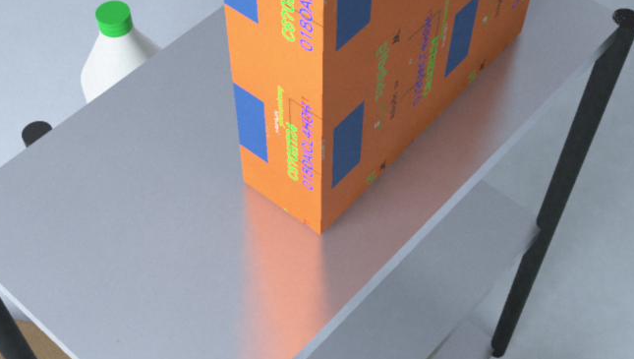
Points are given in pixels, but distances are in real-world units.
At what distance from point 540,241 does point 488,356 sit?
213 millimetres

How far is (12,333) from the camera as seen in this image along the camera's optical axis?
55.6cm

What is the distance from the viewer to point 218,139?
48.8cm

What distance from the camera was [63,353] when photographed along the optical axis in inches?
34.91

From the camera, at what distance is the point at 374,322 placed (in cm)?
67.6

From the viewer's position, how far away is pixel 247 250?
44.6 cm

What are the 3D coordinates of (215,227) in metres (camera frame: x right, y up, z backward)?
(-0.052, -0.025, -0.454)

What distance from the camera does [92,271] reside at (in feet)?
1.44

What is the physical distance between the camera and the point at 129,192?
1.531 ft

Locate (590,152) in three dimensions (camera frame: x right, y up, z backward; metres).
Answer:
(0.334, 0.032, -1.081)

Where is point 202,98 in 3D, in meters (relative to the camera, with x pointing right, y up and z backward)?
(-0.065, 0.046, -0.505)

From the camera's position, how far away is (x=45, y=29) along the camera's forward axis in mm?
1201

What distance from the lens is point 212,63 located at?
52.1cm

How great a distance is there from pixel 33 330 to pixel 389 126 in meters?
0.59
